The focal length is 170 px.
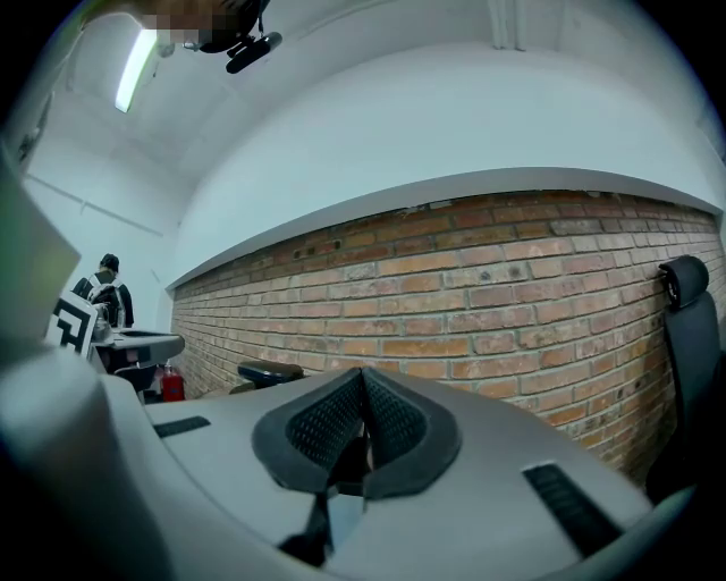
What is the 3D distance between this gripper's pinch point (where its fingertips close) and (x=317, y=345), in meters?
0.479

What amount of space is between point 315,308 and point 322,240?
0.843 feet

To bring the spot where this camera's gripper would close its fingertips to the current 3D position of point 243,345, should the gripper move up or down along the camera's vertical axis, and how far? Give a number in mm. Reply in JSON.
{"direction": "down", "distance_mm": 233}

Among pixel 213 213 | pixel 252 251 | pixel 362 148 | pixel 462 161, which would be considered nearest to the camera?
pixel 462 161

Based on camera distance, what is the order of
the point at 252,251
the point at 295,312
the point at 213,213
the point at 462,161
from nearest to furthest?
the point at 462,161, the point at 295,312, the point at 252,251, the point at 213,213

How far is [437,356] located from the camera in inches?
15.63

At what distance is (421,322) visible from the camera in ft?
1.421

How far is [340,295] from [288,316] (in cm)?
23.8

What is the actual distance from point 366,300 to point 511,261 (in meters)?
0.417

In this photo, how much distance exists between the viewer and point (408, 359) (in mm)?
423

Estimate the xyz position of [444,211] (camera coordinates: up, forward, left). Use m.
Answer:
(0.225, 0.469, -0.246)

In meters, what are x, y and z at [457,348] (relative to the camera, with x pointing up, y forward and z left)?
(-0.157, 0.383, -0.237)

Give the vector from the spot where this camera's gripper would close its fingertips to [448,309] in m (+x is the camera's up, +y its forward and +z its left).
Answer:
(-0.007, 0.307, -0.228)

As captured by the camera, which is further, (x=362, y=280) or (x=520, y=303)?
(x=362, y=280)

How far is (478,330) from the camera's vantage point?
0.373 metres

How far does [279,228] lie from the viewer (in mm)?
567

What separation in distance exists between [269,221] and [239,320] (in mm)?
528

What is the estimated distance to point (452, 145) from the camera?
34.7cm

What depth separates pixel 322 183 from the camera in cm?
49.5

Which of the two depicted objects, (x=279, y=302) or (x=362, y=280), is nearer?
(x=362, y=280)

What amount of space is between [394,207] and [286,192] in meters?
0.405

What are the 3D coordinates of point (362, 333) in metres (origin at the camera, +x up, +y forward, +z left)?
(-0.137, 0.491, 0.001)

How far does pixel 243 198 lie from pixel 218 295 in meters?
0.631

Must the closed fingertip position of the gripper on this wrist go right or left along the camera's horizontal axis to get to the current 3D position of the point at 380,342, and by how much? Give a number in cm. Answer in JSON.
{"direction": "right", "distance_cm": 5.7}

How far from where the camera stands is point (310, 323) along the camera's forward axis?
0.571 meters

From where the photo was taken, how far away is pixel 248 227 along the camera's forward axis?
63.1 cm
